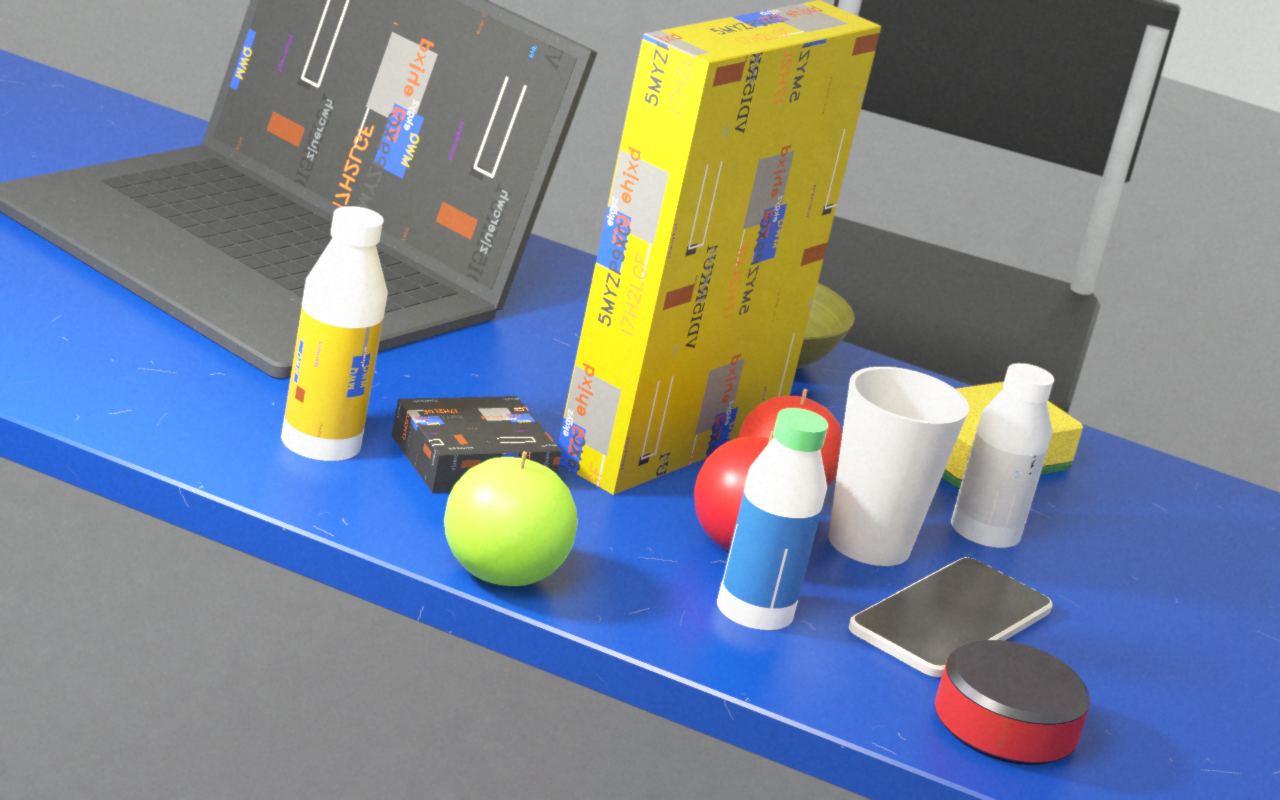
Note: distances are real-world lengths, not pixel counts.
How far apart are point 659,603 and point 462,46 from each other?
52.3cm

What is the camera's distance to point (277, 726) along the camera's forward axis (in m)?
3.011

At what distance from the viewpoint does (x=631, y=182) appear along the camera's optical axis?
163.9 cm

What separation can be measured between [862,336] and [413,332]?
4.546 ft

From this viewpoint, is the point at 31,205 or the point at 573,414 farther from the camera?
the point at 31,205

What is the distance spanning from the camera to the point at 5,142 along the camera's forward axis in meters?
2.028

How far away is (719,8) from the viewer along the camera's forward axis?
5850 mm

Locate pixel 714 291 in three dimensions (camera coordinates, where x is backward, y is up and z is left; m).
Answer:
(-1.698, 0.069, -0.047)

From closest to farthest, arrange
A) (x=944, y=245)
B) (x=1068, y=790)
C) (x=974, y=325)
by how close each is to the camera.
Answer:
1. (x=1068, y=790)
2. (x=974, y=325)
3. (x=944, y=245)

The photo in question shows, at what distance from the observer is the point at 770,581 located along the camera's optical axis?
1576mm

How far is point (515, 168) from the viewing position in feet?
6.230

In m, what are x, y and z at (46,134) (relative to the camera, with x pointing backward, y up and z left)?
(-2.058, 0.205, 0.458)

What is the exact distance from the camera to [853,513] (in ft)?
5.515

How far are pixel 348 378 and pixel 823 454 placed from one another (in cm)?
31.0

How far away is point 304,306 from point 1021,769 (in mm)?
518

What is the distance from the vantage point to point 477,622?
1.560 m

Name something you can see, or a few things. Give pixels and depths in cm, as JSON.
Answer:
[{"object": "bottle", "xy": [1006, 460], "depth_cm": 172.2}]

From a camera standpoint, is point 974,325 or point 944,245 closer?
point 974,325
